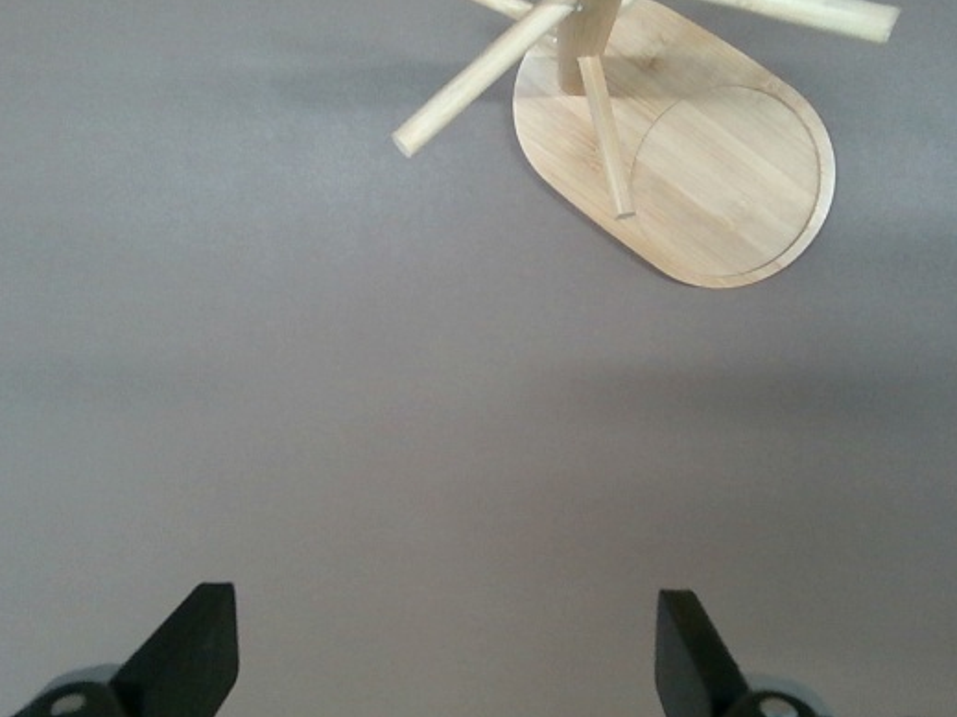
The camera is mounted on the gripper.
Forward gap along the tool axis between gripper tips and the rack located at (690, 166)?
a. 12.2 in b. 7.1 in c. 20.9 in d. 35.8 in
a
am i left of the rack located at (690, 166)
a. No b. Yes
b
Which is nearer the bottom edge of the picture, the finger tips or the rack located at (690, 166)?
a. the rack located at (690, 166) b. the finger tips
b
